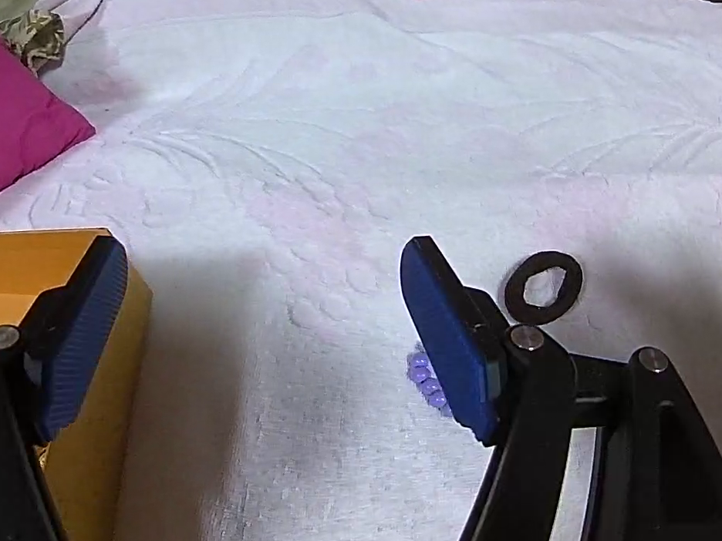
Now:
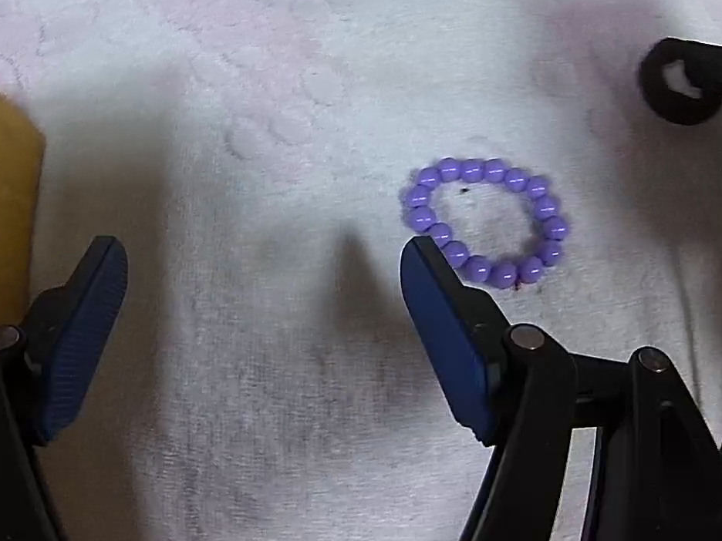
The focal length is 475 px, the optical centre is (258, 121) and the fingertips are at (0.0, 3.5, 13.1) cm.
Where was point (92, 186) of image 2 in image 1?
[187, 332]
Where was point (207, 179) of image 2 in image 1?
[273, 338]
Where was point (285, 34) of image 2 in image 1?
[338, 238]
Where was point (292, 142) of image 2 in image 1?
[336, 317]
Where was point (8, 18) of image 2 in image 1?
[116, 186]
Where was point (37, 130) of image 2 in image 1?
[147, 287]
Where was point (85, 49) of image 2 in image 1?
[184, 228]
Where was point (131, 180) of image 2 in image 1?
[217, 331]
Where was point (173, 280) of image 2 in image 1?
[244, 401]
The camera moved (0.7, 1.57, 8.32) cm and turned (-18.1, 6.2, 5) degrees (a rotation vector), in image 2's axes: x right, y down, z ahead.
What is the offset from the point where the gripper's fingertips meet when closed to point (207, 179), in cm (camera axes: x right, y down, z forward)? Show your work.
In image 1: (273, 338)
Lens distortion: too large to triangulate
Estimated depth ~ 17.4 cm
Right of the camera = (x - centre x) * depth / focal length = (207 - 258) * 17.4 / 475 = -1.9 cm
Down from the camera = (y - centre y) * depth / focal length = (179 - 121) * 17.4 / 475 = 2.1 cm
Offset = (right, down, depth) - fingertips = (-1.9, 2.1, 17.4) - (0.0, 3.5, 13.1) = (-1.9, -1.4, 4.3) cm
Is that point where the fingertips would close? no
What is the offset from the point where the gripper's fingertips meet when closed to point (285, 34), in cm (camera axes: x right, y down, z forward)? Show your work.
In image 1: (338, 238)
Lens distortion: too large to triangulate
Estimated depth ~ 21.1 cm
Right of the camera = (x - centre x) * depth / focal length = (285 - 258) * 21.1 / 475 = 1.2 cm
Down from the camera = (y - centre y) * depth / focal length = (34 - 121) * 21.1 / 475 = -3.9 cm
Offset = (right, down, depth) - fingertips = (1.2, -3.9, 21.1) - (0.0, 3.5, 13.1) = (1.2, -7.4, 8.0) cm
Is that point where the fingertips would close? no
